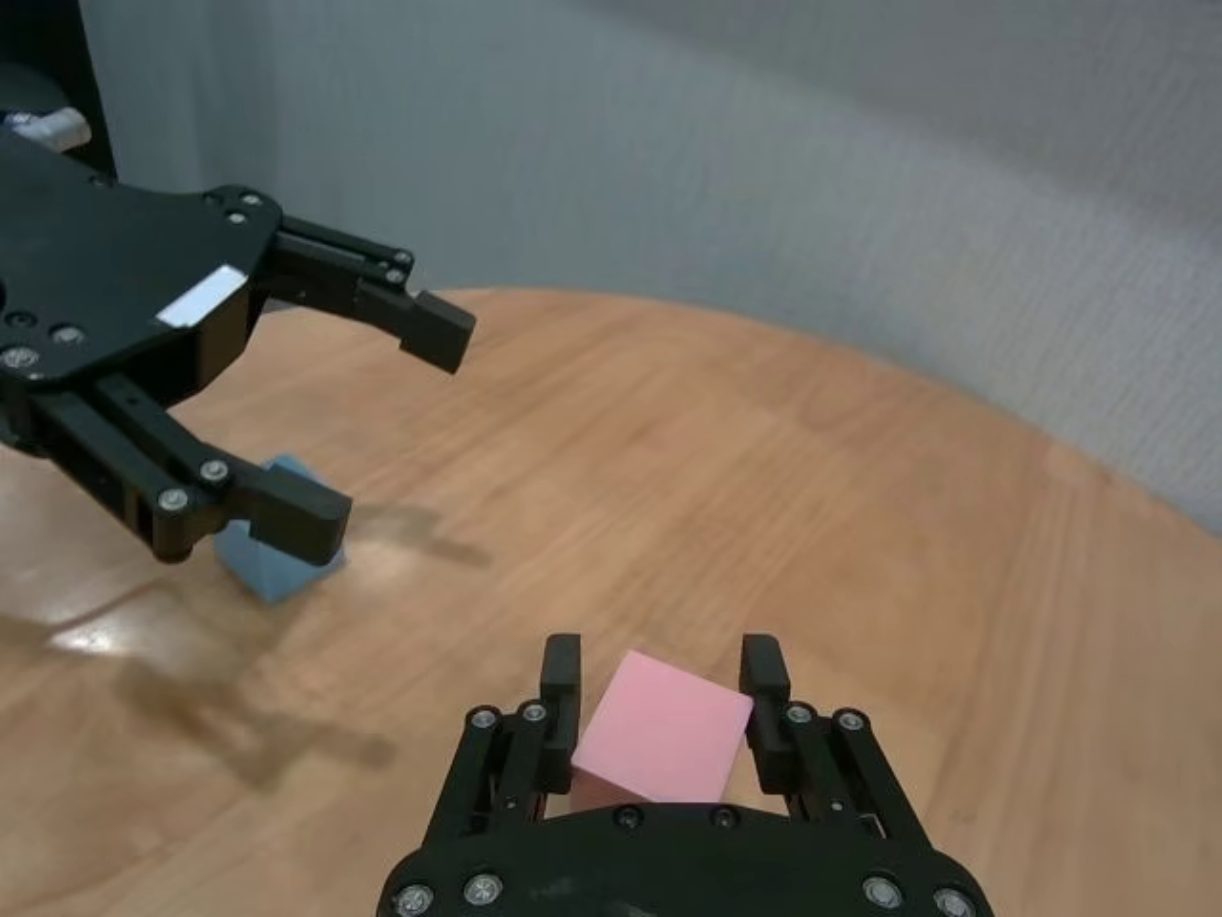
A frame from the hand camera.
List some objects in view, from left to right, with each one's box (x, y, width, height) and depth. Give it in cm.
blue cube: [214, 455, 132, 149], 23.7 cm
pink cube: [573, 651, 179, 159], 14.3 cm

